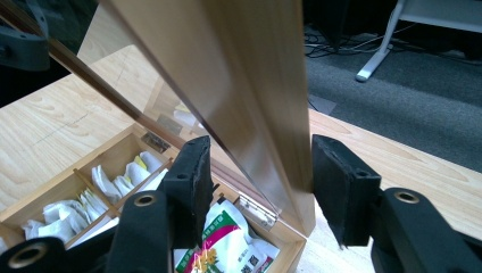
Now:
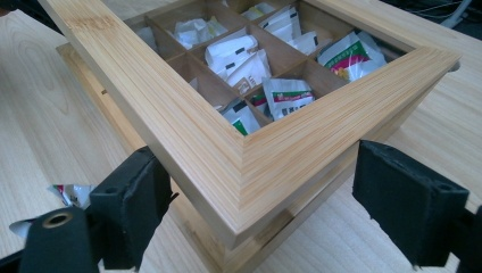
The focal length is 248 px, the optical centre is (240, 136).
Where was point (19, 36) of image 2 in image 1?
out of view
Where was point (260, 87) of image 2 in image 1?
out of view
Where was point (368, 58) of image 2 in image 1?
[236, 227]
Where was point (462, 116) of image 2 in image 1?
hidden
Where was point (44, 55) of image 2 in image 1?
out of view
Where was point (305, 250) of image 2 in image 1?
out of view
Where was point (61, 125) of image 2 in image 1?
out of view
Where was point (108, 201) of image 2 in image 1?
on the gripper
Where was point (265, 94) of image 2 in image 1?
out of view
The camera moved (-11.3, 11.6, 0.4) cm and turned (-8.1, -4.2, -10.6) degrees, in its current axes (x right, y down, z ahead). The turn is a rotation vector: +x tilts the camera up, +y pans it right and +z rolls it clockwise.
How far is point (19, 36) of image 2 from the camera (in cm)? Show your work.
In image 1: out of view, so can't triangulate
Depth ≈ 34.3 cm
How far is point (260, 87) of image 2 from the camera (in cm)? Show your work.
In image 1: out of view, so can't triangulate
Depth ≈ 17.4 cm
